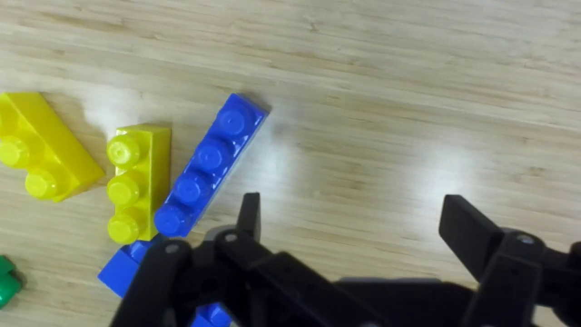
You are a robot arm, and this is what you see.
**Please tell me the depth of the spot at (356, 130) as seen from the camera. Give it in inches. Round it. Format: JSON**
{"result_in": 12}

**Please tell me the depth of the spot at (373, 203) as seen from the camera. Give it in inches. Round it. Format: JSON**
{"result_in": 12}

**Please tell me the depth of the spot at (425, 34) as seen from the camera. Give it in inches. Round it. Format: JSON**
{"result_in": 11}

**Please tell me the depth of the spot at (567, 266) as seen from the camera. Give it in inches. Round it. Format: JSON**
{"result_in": 4}

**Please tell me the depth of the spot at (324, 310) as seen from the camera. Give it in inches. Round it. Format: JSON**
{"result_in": 3}

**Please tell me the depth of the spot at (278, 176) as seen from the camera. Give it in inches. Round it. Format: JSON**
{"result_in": 12}

